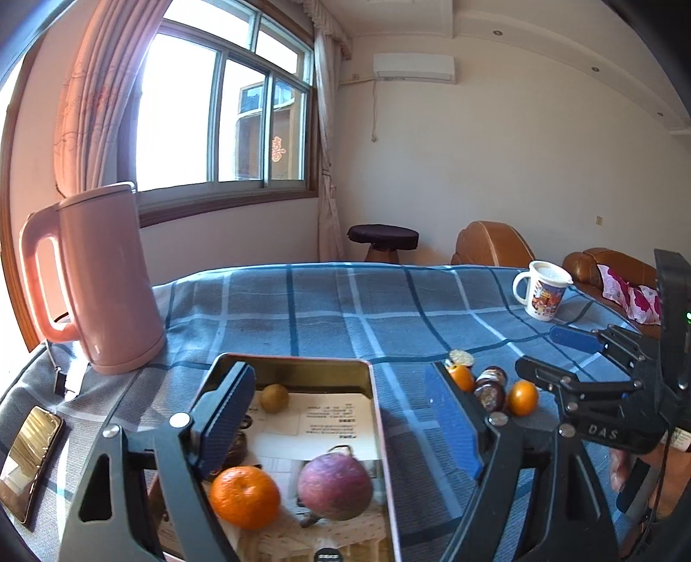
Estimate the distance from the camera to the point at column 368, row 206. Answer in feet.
8.1
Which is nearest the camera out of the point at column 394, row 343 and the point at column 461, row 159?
point at column 394, row 343
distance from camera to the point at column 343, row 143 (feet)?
7.6
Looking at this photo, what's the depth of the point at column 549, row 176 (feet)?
5.6
